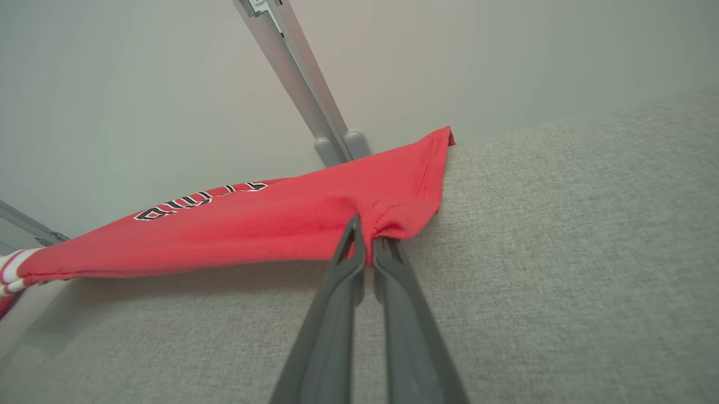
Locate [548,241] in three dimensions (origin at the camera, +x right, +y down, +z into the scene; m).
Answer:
(0.104, 0.022, 0.151)

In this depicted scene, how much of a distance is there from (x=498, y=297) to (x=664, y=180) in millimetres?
121

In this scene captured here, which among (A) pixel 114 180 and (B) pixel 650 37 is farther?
(A) pixel 114 180

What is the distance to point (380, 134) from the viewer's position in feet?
1.828

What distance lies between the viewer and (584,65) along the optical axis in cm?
43.6

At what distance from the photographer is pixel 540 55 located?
1.407 feet

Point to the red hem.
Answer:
(387,219)

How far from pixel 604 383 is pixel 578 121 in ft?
0.605

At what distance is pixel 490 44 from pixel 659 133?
1.039 ft

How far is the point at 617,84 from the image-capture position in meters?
0.452

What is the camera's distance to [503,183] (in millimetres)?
190

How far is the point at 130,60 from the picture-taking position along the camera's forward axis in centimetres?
47.0

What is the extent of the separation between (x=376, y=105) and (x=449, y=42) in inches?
6.06

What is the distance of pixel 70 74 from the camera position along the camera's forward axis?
0.488 m

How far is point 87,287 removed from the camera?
28.9 centimetres

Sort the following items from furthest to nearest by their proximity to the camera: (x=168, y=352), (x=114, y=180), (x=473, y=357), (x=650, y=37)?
1. (x=114, y=180)
2. (x=650, y=37)
3. (x=168, y=352)
4. (x=473, y=357)

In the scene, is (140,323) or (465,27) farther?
(465,27)

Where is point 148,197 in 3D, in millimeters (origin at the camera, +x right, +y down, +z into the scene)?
(-575, -11, 740)
